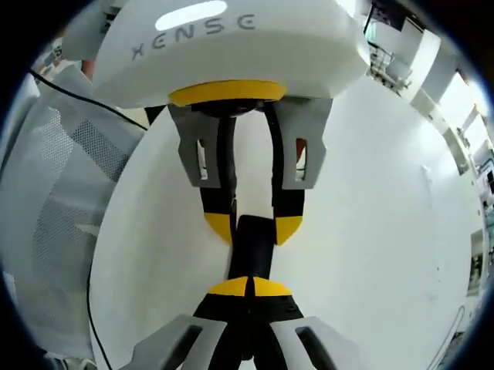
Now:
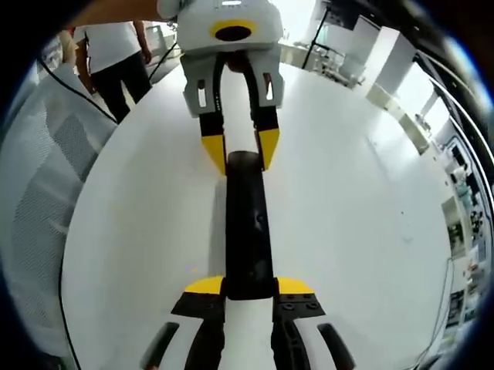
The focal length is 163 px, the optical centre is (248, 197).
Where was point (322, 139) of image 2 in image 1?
[385, 179]
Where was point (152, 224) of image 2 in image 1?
[186, 279]
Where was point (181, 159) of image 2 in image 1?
hidden
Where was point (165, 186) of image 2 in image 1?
[202, 236]
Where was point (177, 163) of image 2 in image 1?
hidden
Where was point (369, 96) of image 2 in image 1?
[414, 102]
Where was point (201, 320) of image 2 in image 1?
on the gripper
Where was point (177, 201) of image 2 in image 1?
[215, 258]
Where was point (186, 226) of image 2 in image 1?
hidden
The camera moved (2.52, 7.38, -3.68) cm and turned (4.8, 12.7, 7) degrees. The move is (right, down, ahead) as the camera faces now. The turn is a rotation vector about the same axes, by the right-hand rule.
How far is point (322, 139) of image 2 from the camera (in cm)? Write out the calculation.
Same point in image 1: (385, 179)
Lens distortion: too large to triangulate
Depth ≈ 27.0 cm
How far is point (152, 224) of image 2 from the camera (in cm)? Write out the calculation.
Same point in image 1: (186, 279)
Lens distortion: too large to triangulate
Depth ≈ 15.6 cm
